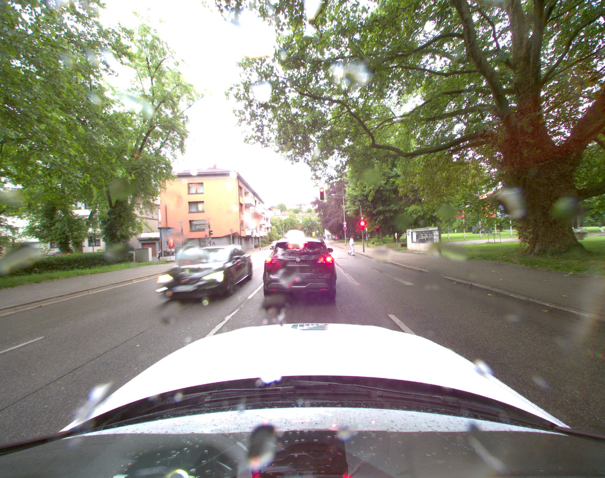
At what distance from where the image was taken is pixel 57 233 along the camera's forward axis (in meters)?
17.5

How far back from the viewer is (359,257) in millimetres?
18245

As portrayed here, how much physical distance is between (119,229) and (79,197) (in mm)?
7802

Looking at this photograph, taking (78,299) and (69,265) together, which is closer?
(78,299)

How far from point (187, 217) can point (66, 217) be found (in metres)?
16.0

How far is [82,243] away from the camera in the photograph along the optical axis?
65.8 ft

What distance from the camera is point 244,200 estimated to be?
39486 millimetres

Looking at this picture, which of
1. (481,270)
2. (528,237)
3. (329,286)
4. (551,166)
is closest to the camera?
(329,286)

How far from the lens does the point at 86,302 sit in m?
6.75

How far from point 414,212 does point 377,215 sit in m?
6.25

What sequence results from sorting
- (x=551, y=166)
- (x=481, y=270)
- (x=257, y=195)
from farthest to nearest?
(x=257, y=195)
(x=551, y=166)
(x=481, y=270)

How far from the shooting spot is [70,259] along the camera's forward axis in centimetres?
1387

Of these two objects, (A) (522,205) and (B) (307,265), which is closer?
(B) (307,265)

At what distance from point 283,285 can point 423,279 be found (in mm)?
5568

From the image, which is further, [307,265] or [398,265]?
[398,265]

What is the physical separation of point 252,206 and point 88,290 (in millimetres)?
36179

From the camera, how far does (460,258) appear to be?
39.0 feet

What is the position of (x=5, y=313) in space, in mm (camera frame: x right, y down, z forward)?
(-7879, 1964, 5917)

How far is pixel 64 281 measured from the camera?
9826 mm

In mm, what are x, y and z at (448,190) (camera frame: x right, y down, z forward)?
(11370, -3743, 18100)

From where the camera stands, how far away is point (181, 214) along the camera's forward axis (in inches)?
1325

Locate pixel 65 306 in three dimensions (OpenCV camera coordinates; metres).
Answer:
(-6.81, 1.92, 6.40)

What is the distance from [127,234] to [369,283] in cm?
1935
